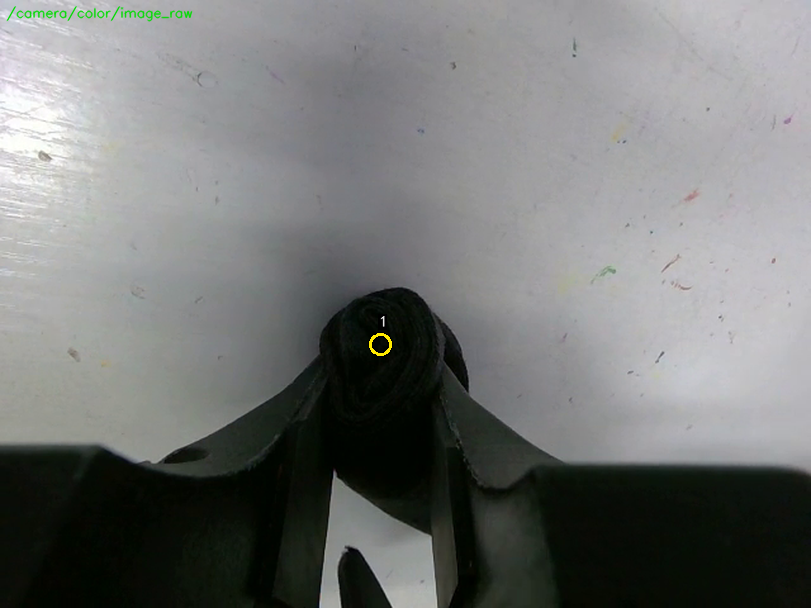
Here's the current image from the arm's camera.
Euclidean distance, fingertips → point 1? About 0.8 inches
